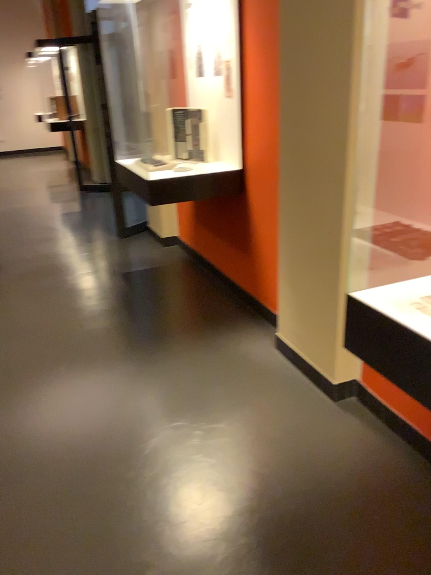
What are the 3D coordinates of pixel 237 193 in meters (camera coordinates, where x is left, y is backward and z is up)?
(-0.13, -3.09, 0.58)

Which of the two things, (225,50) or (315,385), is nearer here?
(315,385)

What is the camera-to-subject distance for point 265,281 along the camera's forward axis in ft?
9.37

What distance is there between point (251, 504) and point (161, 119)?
2649 mm

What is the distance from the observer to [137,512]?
69.2 inches

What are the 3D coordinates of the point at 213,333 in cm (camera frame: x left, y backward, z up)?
(1, -299, -27)

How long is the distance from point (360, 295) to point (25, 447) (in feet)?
5.24

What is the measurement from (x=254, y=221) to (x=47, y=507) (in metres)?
1.80

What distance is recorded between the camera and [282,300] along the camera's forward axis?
2451 mm

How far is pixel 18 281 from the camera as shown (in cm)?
398

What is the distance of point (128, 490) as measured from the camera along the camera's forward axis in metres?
1.85

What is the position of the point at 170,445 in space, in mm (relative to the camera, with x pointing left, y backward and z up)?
(185, -2087, -654)

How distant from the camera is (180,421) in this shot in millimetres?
2235

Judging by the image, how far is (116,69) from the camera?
4544 mm

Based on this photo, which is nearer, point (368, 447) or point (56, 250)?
point (368, 447)

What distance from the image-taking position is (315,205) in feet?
6.95

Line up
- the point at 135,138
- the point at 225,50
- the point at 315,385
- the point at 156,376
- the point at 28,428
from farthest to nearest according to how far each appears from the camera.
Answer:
the point at 135,138, the point at 225,50, the point at 156,376, the point at 315,385, the point at 28,428

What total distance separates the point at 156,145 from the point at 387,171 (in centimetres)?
220

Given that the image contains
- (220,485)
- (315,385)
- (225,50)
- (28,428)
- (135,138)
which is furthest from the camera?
(135,138)

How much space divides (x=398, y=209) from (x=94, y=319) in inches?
82.8

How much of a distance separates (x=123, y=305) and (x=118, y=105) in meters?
2.16

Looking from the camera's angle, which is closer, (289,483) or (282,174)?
(289,483)

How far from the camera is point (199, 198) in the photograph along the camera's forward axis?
3.07 m
